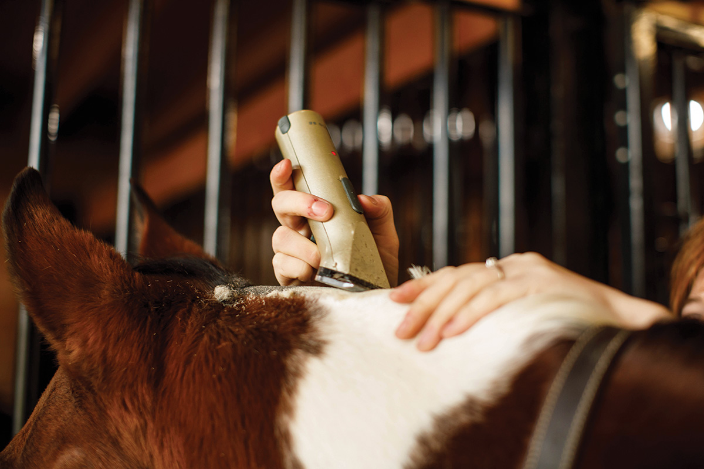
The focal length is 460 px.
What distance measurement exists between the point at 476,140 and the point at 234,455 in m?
1.87

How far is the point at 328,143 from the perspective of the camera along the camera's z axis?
0.48 meters

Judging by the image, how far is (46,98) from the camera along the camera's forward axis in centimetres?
72

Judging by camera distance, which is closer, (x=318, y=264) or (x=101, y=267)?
(x=101, y=267)

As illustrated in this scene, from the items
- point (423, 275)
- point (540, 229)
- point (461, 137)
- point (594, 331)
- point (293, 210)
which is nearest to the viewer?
point (594, 331)

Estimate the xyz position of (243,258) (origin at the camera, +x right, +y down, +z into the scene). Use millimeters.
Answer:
(-602, 132, 2574)

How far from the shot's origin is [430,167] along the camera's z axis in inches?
77.3

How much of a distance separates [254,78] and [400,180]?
34.6 inches

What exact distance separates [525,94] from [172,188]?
2528 millimetres

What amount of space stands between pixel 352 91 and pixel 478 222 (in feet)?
2.60

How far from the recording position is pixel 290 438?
27 centimetres

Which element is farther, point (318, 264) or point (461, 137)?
point (461, 137)

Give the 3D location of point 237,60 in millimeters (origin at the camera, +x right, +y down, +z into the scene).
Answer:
(-509, -775, 2062)

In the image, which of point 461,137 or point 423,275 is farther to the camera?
point 461,137

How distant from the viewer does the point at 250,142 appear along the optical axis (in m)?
2.60

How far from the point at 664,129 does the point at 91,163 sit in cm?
320

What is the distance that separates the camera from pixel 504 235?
1.06 m

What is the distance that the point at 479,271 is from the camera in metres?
0.32

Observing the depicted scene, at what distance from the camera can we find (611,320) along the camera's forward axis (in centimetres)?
28

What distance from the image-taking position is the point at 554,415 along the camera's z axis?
0.22 meters

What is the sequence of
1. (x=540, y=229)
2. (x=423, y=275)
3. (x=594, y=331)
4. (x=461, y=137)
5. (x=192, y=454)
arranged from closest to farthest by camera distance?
(x=594, y=331), (x=192, y=454), (x=423, y=275), (x=540, y=229), (x=461, y=137)

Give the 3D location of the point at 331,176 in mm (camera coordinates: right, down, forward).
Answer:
(-21, -57, 460)

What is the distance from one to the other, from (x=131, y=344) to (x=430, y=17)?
151 centimetres
